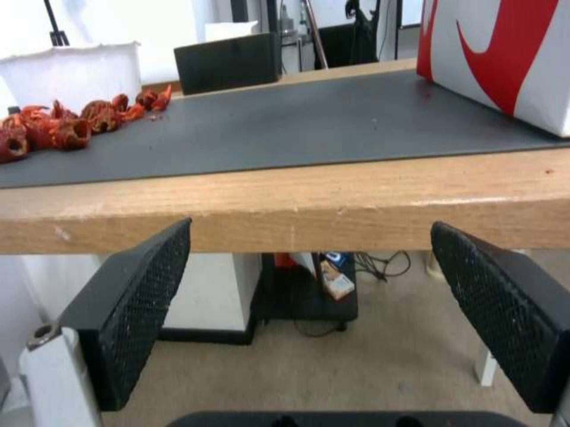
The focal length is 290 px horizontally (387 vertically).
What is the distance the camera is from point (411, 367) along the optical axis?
38.58 inches

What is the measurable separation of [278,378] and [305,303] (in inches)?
9.70

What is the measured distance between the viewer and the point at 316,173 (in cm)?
18.7

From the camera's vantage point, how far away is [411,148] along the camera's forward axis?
193mm

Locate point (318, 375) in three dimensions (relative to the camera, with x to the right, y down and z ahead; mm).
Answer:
(113, 414, 999)

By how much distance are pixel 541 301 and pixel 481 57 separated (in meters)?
0.218

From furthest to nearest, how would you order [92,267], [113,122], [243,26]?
1. [92,267]
2. [243,26]
3. [113,122]

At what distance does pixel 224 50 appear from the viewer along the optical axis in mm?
624

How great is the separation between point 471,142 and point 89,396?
215 millimetres

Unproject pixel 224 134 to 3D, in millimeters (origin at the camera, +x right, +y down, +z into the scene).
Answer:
(-63, -64, 298)

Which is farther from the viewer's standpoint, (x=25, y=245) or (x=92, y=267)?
(x=92, y=267)

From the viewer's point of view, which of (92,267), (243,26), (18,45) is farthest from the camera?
(92,267)

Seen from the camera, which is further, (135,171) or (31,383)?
(135,171)

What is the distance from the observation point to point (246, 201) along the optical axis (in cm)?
16.7

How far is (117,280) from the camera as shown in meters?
0.083

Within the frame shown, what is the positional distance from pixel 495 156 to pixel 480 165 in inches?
0.65

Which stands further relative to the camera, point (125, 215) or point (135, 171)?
point (135, 171)

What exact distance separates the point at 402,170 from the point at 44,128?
40.8 centimetres

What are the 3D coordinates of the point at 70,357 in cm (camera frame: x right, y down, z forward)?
(-4.7, 2.3, 6.3)

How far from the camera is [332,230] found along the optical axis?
0.497 ft

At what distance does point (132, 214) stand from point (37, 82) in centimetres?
42.9

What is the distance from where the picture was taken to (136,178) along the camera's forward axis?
0.226m

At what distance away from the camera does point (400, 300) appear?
4.000ft
